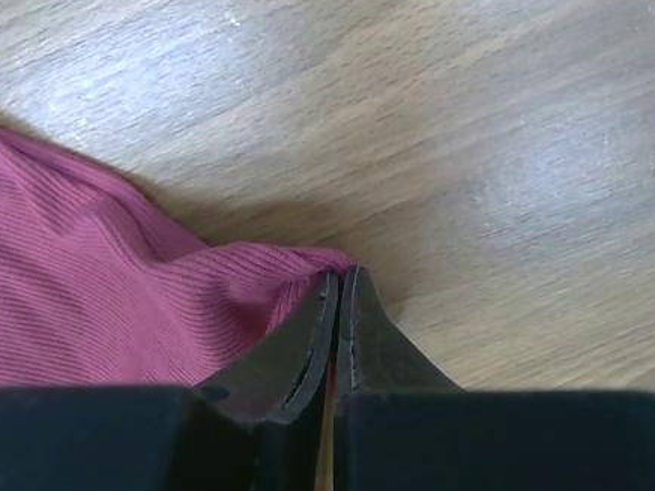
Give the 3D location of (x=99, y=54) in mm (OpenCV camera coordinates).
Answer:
(-59, -49, 153)

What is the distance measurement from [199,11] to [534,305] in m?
0.12

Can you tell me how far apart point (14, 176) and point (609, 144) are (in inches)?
6.26

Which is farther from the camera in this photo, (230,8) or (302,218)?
(302,218)

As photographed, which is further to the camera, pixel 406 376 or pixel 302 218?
pixel 302 218

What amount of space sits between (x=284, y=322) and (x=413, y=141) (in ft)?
0.23

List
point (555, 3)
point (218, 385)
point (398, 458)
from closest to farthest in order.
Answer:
point (398, 458) < point (218, 385) < point (555, 3)

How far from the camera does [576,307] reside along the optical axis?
6.67 inches

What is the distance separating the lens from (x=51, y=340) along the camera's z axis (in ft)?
0.61

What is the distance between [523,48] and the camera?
0.468 feet

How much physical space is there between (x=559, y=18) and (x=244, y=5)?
0.256 feet

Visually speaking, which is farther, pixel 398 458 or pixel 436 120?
pixel 436 120

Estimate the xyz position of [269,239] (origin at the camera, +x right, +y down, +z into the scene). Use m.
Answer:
(-0.016, -0.002, 0.170)

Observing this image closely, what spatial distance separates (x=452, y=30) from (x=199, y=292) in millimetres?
97

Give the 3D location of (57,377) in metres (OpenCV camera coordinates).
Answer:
(-0.084, 0.041, 0.192)

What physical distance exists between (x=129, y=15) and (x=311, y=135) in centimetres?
5.4

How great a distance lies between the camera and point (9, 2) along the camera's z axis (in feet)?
0.49

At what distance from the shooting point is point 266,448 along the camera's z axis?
0.05 m

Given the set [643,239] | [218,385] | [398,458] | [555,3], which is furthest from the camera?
[643,239]

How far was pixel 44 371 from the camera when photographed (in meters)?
0.19

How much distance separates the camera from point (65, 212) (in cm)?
16.7

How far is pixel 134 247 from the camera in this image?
0.17 meters

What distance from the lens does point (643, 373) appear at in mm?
176
